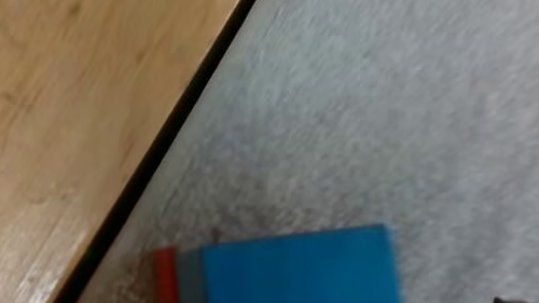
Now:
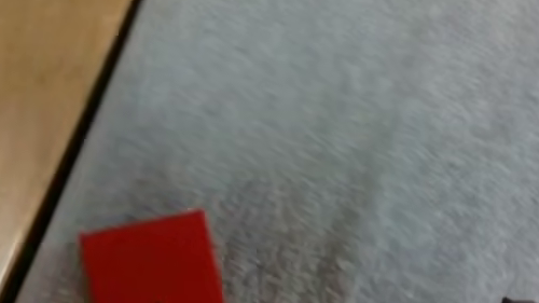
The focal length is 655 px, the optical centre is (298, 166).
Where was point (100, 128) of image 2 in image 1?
[197, 122]
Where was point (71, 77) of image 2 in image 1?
[174, 58]
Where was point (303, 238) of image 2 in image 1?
[412, 286]
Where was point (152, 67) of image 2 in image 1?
[265, 60]
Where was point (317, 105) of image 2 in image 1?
[445, 130]
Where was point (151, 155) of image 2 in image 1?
[250, 162]
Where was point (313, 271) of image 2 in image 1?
out of view
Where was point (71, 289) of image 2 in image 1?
out of view
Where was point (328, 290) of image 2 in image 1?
out of view
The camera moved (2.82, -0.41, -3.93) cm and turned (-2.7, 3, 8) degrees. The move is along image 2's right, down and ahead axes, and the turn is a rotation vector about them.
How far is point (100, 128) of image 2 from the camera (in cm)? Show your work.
Match in image 1: (197, 122)
Lens distortion: small
Corrected for the turn = (197, 122) rotated by (2.7, -3, -8) degrees = (154, 108)
Disparity in x = 154 − 100 = 54 px
Pixels from centre = 154 − 298 = -144 px
Depth = (focal length × move right − pixels from centre × move ahead) ÷ disparity = (655 × 2.82 − (-144) × (-3.93)) ÷ 54 = (1847.1 − 565.92) ÷ 54 = 1281.18 ÷ 54 = 23.7 cm
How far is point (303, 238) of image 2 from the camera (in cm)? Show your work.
Match in image 1: (412, 286)
Lens distortion: small
Corrected for the turn = (412, 286) rotated by (2.7, -3, -8) degrees = (390, 239)
Disparity in x = 390 − 303 = 87 px
Pixels from centre = 390 − 298 = 92 px
Depth = (focal length × move right − pixels from centre × move ahead) ÷ disparity = (655 × 2.82 − 92 × (-3.93)) ÷ 87 = (1847.1 − (-361.56)) ÷ 87 = 2208.66 ÷ 87 = 25.4 cm
